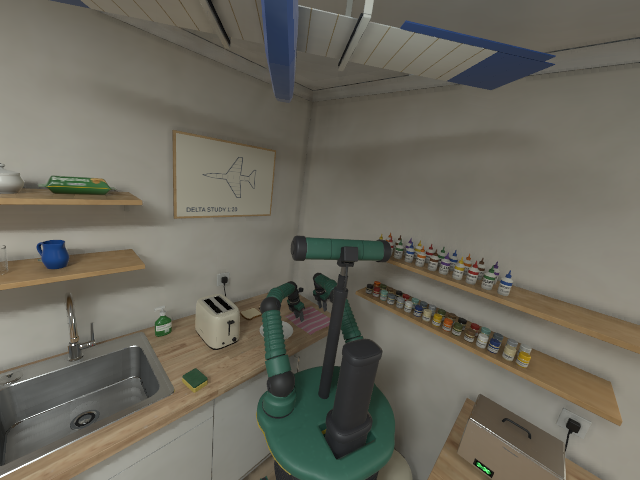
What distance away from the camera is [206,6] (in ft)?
1.70

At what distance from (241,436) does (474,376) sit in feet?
4.07

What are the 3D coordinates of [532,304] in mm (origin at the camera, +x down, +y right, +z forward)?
(238, 783, 933)

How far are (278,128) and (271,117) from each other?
3.19 inches

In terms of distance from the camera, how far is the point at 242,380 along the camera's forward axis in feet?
3.88

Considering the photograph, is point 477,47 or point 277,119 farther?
point 277,119

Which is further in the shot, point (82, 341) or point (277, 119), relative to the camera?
point (277, 119)

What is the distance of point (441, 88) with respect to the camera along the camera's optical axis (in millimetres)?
1234

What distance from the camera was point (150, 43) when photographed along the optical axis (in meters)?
1.10

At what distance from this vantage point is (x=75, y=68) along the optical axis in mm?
968

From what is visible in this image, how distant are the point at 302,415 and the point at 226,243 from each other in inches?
41.63

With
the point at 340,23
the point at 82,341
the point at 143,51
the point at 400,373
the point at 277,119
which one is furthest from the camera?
the point at 277,119

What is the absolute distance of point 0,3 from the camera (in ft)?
2.68

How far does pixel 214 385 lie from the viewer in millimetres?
1108

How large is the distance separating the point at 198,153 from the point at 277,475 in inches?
66.86

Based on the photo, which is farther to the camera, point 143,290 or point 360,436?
point 143,290

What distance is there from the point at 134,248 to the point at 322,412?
1.17 m

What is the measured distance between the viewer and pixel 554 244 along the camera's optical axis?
39.76 inches

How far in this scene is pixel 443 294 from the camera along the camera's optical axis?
132.0cm

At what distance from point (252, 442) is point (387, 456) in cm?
88.7

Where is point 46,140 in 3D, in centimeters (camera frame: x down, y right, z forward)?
(-37.9, -104.1, 96.4)

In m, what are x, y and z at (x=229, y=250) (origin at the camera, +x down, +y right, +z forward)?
(0.068, -0.590, 1.652)

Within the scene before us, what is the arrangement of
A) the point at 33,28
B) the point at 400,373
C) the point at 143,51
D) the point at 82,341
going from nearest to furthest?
the point at 33,28 → the point at 143,51 → the point at 82,341 → the point at 400,373
